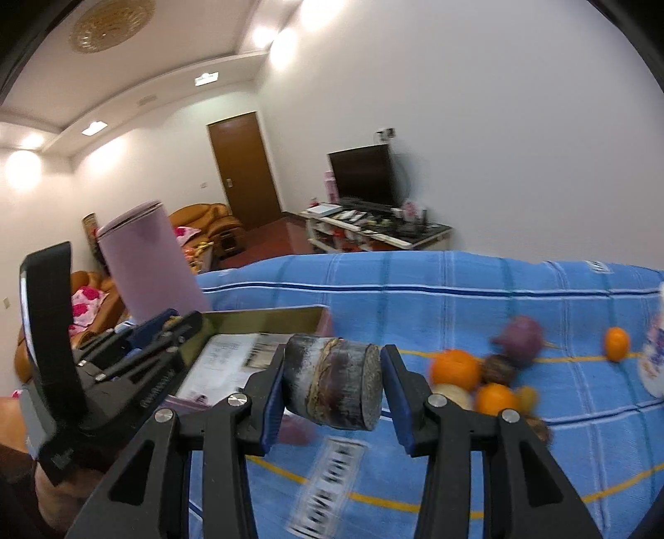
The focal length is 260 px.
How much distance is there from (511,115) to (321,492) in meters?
1.395

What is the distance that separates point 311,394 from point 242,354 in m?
0.251

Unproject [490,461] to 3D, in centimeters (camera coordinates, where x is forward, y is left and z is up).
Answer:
(5.1, -4.6, -5.2)

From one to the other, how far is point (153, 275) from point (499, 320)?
44.4 cm

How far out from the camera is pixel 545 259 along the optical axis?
0.935 metres

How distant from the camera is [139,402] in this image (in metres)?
0.094

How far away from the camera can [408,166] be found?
1.532 metres

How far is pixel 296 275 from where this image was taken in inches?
14.32

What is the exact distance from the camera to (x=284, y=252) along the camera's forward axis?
2921 millimetres

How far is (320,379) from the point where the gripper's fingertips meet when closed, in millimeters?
43

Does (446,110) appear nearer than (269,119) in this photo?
Yes

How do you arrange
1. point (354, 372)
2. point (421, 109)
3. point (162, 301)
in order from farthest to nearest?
point (421, 109) → point (162, 301) → point (354, 372)

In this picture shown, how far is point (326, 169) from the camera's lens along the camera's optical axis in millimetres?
2507

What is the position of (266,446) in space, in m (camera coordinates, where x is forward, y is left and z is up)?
(0.060, 0.020, -0.046)

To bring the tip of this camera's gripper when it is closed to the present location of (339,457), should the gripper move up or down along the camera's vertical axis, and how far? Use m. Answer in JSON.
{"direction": "down", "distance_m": 0.100}

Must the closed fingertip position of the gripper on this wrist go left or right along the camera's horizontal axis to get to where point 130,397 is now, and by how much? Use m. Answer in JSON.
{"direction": "left", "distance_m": 0.107}

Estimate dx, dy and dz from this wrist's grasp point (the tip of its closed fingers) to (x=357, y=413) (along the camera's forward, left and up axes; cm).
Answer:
(-4.6, -0.7, -0.9)

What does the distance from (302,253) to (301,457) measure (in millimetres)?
2697

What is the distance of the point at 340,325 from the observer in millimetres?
314

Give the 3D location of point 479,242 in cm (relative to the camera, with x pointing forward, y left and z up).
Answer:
(129.0, -83.5, 25.1)

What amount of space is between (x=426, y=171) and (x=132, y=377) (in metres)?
1.671

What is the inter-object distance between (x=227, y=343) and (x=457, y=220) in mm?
1449

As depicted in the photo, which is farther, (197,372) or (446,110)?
(446,110)

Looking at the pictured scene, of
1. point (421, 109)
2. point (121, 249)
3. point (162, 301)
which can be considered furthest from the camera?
point (421, 109)

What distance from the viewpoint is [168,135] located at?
116.43 inches

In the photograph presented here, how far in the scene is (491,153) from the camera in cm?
97.3

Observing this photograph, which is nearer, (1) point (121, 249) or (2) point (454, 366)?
(2) point (454, 366)
